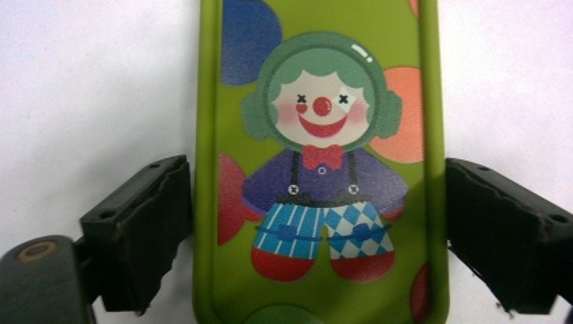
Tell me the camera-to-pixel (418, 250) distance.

8.1 cm

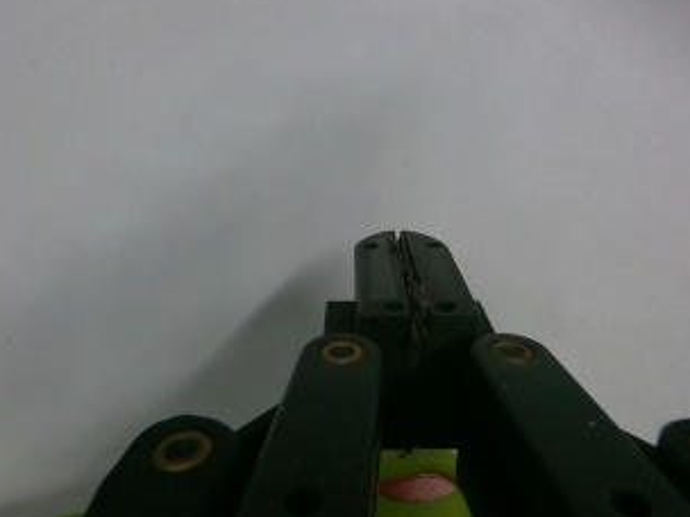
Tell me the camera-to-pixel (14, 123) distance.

13.7 cm

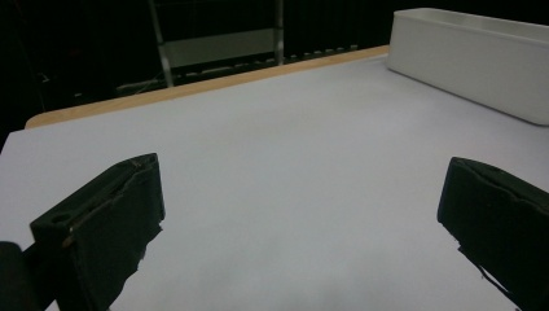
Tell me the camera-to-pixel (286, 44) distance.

242.6 cm

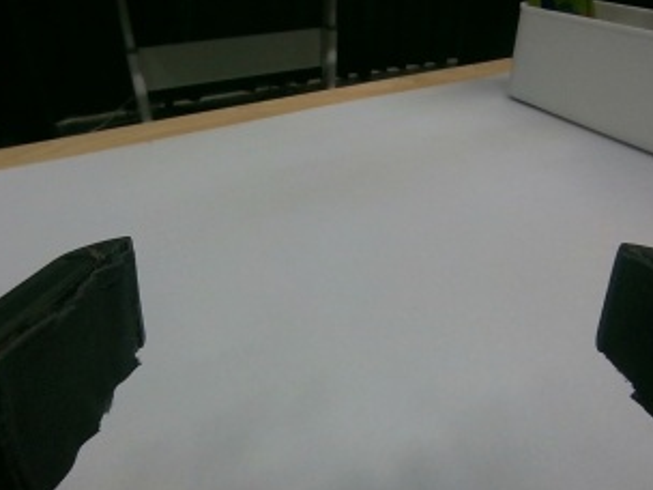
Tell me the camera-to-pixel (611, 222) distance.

32.2 cm

